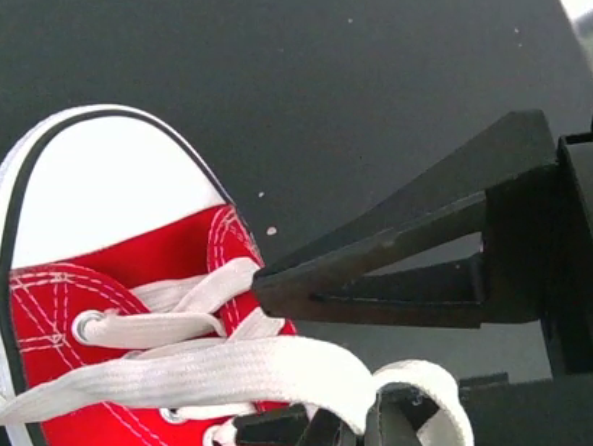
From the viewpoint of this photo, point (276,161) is 26.4cm away.
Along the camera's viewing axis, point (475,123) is 34.6cm out.
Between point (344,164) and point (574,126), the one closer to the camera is point (344,164).
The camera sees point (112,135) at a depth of 18.3cm.
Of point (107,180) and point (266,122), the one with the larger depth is point (266,122).
